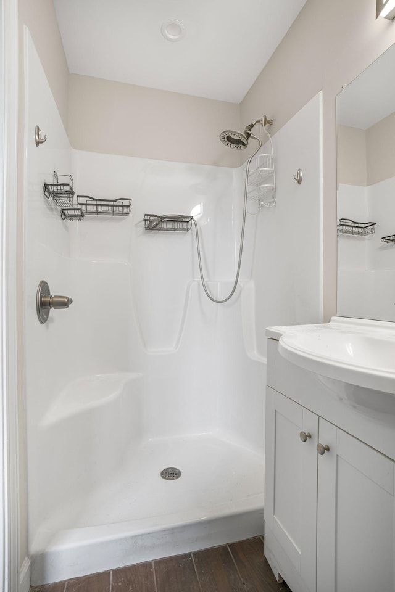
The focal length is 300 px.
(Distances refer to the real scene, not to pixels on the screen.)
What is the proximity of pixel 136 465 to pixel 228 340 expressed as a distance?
0.97 meters

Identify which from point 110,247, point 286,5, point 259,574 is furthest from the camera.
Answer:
point 110,247

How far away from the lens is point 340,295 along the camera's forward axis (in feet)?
4.11

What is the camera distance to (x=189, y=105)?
2.17 m

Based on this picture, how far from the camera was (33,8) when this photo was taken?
1.16m

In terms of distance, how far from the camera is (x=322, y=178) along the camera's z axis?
4.42 ft

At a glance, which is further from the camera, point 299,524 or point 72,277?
point 72,277

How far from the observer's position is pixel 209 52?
1770mm

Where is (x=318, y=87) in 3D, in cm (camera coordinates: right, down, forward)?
(56, -97, 138)

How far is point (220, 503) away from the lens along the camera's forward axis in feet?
4.57

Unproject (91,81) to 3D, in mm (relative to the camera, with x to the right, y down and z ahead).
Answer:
(-704, -1426, 1986)

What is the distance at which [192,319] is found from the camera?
2152 mm

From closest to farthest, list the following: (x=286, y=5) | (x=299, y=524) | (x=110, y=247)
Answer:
(x=299, y=524)
(x=286, y=5)
(x=110, y=247)

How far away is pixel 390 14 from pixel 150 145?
147cm

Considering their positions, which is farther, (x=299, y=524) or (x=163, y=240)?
(x=163, y=240)

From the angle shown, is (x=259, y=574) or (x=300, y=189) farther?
(x=300, y=189)

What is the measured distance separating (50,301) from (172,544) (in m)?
1.08

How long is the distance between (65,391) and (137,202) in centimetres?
129

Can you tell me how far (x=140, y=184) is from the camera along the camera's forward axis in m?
2.07

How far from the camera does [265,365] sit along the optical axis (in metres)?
1.77

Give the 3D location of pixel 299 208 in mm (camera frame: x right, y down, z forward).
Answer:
(517, -445, 1511)

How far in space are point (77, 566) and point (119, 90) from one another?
2.57 metres

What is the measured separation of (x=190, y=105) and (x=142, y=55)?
0.47 meters
